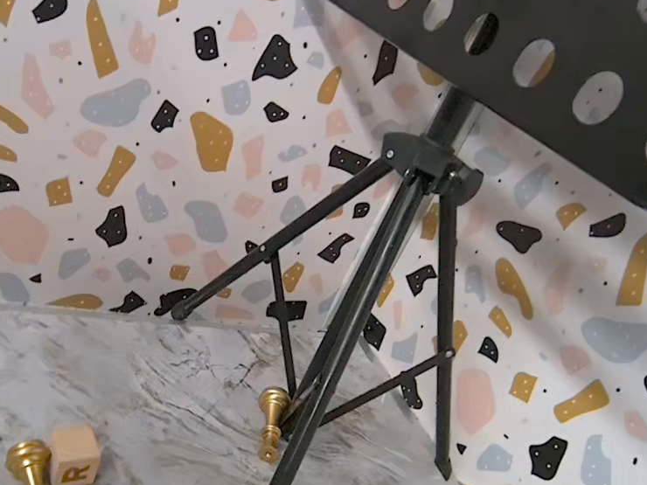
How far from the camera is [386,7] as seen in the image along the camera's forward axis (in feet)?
1.44

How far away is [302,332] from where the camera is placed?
698mm

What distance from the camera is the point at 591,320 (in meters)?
0.54

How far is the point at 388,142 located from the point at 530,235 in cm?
21.4

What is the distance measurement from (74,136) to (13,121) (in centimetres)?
5.3

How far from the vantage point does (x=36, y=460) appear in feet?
1.18

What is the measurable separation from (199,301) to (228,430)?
15.0 cm

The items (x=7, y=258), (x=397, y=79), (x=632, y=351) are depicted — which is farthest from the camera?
(x=397, y=79)

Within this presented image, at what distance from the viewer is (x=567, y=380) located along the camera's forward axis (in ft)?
1.78

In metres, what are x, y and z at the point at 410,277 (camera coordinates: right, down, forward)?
(0.096, 0.043, 0.715)

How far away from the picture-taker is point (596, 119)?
306 mm

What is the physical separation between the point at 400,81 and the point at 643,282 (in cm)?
28.9

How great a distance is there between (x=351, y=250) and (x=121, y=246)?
281 mm

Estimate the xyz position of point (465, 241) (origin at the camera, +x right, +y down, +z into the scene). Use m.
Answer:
(0.145, 0.005, 0.661)

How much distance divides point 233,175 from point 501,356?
317 millimetres

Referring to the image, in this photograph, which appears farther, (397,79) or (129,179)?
(397,79)

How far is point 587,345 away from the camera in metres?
0.54

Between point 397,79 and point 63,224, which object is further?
point 397,79

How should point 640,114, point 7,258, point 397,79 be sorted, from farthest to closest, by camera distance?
1. point 397,79
2. point 7,258
3. point 640,114

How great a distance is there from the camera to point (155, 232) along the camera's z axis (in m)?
0.61

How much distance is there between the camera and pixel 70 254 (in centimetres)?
57.7

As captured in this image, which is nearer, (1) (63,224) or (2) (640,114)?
(2) (640,114)

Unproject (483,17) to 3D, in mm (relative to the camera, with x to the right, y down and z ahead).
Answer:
(86, -115, 372)
